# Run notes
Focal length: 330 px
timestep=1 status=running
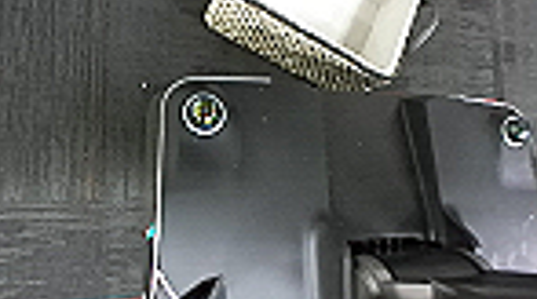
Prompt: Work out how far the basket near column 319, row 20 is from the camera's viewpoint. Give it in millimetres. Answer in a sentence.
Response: The range from the camera to the basket near column 319, row 20 is 792 millimeters.

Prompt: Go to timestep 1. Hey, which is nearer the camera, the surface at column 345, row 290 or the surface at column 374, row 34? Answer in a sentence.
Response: Of the two, the surface at column 345, row 290 and the surface at column 374, row 34, the one nearest the camera is the surface at column 345, row 290.

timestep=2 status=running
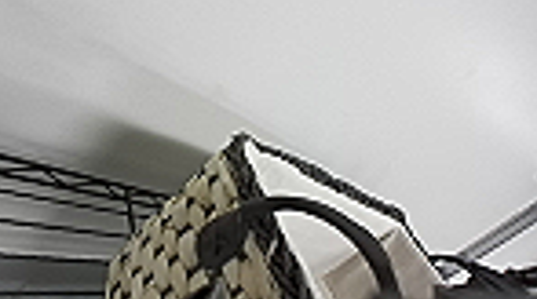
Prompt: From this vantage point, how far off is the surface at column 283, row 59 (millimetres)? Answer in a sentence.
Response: The camera sees the surface at column 283, row 59 at a depth of 427 millimeters.

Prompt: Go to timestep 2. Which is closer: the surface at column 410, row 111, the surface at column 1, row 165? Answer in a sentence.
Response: Looking at the surface at column 410, row 111 and the surface at column 1, row 165, what sits nearer the lens is the surface at column 1, row 165.

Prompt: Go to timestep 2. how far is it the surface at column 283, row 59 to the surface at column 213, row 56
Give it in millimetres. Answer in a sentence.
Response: The estimated distance from the surface at column 213, row 56 to the surface at column 283, row 59 is 93 millimeters.

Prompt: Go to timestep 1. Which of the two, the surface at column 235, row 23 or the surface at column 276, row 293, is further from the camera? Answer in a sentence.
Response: Of the surface at column 235, row 23 and the surface at column 276, row 293, the more distant from the viewpoint is the surface at column 235, row 23.

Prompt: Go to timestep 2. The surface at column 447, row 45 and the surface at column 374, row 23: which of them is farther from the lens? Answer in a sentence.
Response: Looking at the surface at column 447, row 45 and the surface at column 374, row 23, the one further back is the surface at column 447, row 45.

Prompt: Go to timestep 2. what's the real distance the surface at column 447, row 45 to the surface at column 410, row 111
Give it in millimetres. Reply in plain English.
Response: Straight-line distance, the surface at column 447, row 45 to the surface at column 410, row 111: 130 millimeters.

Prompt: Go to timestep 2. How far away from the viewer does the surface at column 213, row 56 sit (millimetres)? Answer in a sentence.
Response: The depth of the surface at column 213, row 56 is 386 millimeters.

